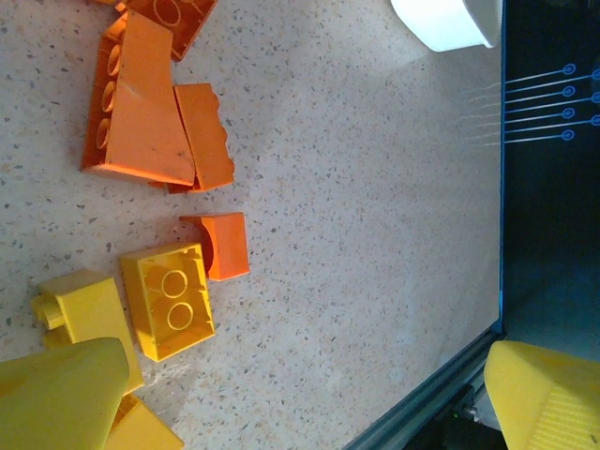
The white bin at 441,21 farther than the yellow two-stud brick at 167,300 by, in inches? 6.6
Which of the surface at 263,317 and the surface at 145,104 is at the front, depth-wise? surface at 145,104
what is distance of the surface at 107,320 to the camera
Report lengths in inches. 5.4
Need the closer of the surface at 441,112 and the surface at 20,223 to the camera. surface at 20,223
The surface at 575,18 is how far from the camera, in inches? 23.6
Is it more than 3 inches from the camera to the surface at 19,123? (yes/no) yes
